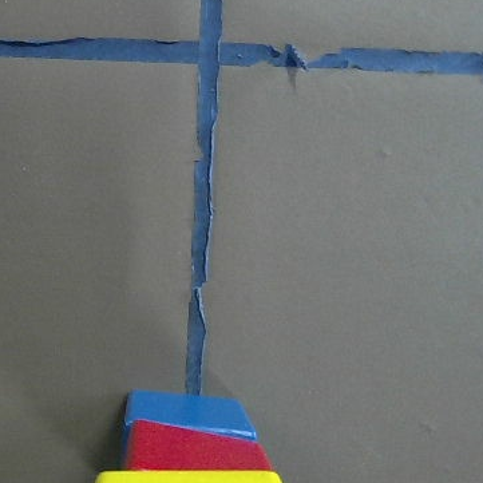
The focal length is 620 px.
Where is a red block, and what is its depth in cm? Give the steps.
Pixel: (158, 446)
Edge pixels: (129, 444), (260, 446)
Span in the image = sqrt((260 - 129)**2 + (446 - 444)**2) = 131 px
Real span ~ 4.8 cm
Distance from the camera = focal length * real span / span in the image = 620 * 4.8 / 131 = 22.7 cm
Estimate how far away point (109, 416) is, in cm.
28.3
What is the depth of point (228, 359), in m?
0.282
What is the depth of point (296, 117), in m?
0.278
